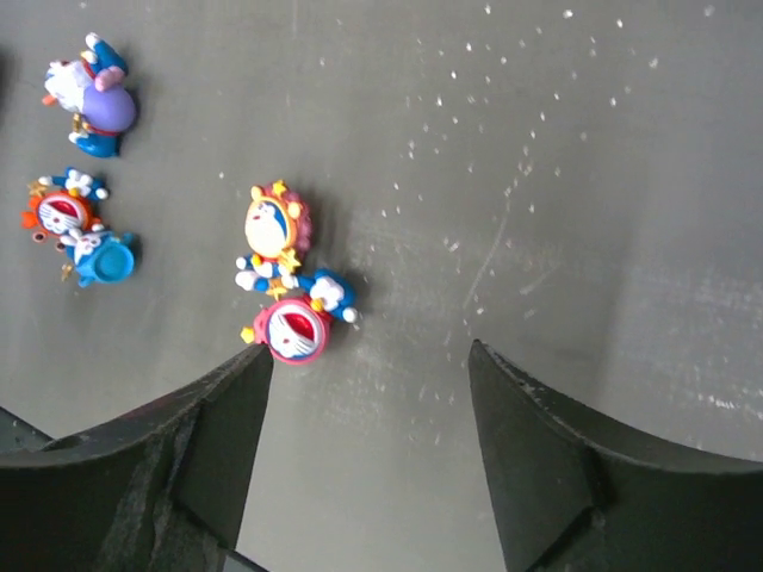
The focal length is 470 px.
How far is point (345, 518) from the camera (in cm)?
21.5
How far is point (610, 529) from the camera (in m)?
0.061
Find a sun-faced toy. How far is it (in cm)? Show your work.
Pixel: (62, 201)
Endpoints: (22, 214), (107, 190)
Apparent span = √((107 - 22)² + (214 - 190)²) = 88 px
Actual span ≈ 5.0 cm
Depth = focal length · actual span / apparent span = 470 · 5.0 / 88 = 26.7 cm
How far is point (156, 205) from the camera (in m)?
0.268
